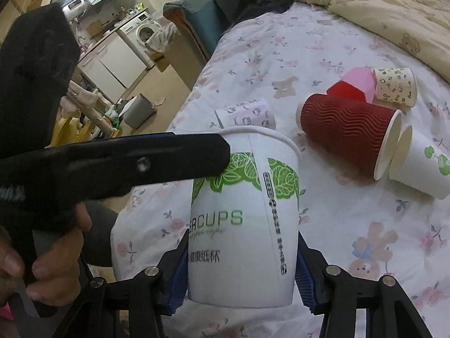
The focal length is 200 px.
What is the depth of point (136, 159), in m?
0.058
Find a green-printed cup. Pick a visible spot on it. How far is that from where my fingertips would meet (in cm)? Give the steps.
Where the fingertips would meet: pixel (243, 237), depth ≈ 12.9 cm
Green-printed cup: pixel (243, 226), depth ≈ 7.9 cm
Ahead = object depth − fingertip depth = 7.9 − 12.9 = -5.0 cm
Right of the fingertips ≈ 0.0 cm
Down from the fingertips ≈ -1.9 cm
Total distance = √(ahead² + right² + down²) = √((-5.0)² + 0.0² + (-1.9)²) = 5.3 cm
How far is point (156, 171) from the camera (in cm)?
6.5
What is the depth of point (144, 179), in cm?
6.2
